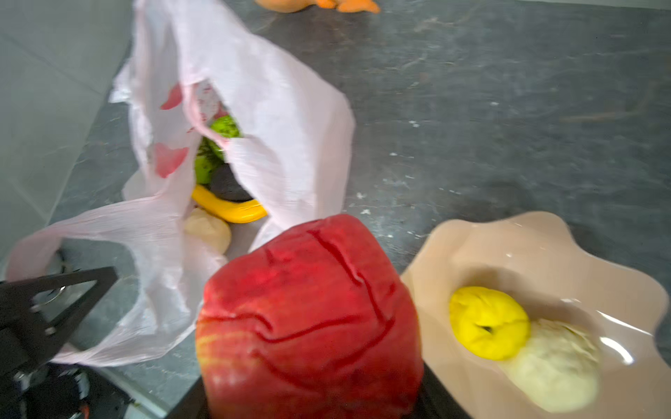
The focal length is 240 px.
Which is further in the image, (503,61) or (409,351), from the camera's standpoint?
(503,61)

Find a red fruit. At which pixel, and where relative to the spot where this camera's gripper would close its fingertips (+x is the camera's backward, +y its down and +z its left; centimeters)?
[312,311], offset (3.2, -2.5, 0.4)

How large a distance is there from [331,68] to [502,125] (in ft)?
0.89

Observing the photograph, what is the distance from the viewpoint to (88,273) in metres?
0.23

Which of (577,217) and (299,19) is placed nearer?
(577,217)

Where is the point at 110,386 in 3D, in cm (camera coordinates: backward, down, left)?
(-37.1, 26.1, 33.7)

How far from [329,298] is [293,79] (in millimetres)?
163

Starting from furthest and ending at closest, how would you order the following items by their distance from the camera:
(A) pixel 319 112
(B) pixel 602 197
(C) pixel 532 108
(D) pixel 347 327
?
(C) pixel 532 108 → (B) pixel 602 197 → (A) pixel 319 112 → (D) pixel 347 327

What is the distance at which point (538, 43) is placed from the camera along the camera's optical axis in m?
0.34

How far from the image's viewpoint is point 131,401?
362 mm

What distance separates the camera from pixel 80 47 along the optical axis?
0.51m

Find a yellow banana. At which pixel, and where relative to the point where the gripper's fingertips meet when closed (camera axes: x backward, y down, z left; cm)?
[232,212], offset (-25.9, -4.7, 13.8)

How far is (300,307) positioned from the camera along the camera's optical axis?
0.06 m

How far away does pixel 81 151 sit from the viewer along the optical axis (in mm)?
484

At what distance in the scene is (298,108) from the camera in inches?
7.16

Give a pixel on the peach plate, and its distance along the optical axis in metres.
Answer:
(509,239), 0.261 metres

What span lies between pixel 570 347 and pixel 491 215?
14.6 cm

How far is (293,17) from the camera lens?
16.91 inches

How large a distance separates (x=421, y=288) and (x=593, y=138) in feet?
0.95

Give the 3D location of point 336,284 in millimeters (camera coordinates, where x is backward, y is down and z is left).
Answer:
(-67, 20, -4)

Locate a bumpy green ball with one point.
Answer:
(223, 126)
